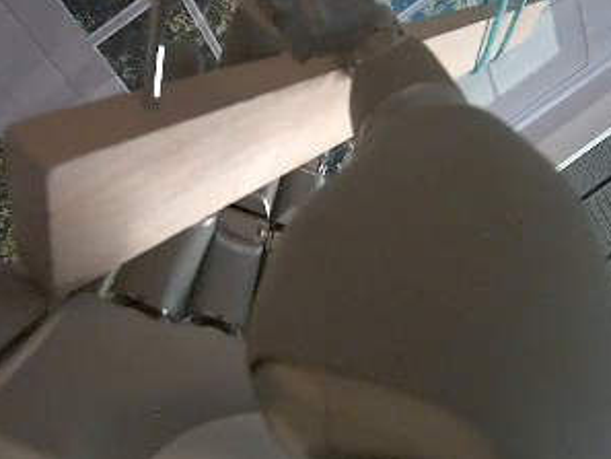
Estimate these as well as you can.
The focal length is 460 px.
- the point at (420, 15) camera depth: 64 cm
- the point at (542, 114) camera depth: 80 cm
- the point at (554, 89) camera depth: 78 cm
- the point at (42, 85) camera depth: 50 cm
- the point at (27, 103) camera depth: 50 cm
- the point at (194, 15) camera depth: 52 cm
